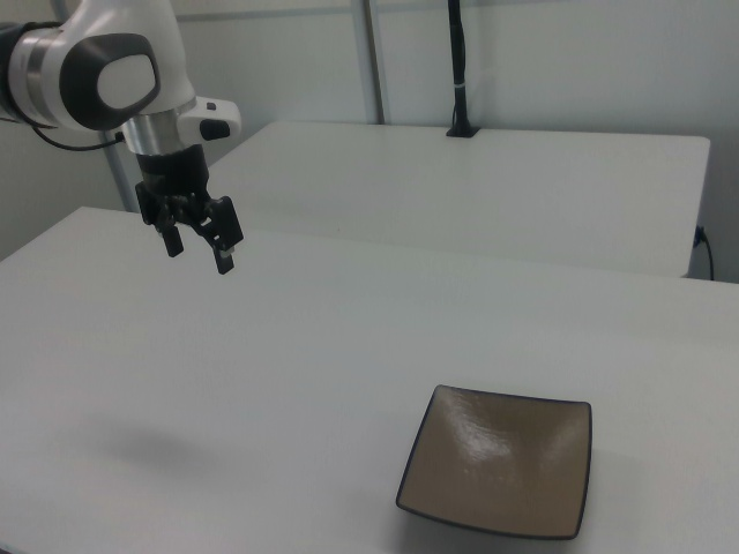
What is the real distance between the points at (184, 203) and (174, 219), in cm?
3.9
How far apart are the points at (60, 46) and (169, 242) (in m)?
0.315
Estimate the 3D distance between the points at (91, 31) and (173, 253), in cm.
33.0
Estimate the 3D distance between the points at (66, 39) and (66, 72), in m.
0.036
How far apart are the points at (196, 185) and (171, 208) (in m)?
0.058
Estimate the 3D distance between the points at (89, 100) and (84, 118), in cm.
1.9
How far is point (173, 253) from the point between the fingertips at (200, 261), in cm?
4.4
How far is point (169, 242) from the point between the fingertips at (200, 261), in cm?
4.9
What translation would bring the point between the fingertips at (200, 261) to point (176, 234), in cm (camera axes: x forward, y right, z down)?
1.2, -3.5, -3.5
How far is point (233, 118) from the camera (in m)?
0.788
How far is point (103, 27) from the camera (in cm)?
67.2
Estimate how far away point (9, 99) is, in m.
0.688
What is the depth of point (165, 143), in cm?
77.3
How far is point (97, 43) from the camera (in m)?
0.659
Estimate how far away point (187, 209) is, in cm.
84.2
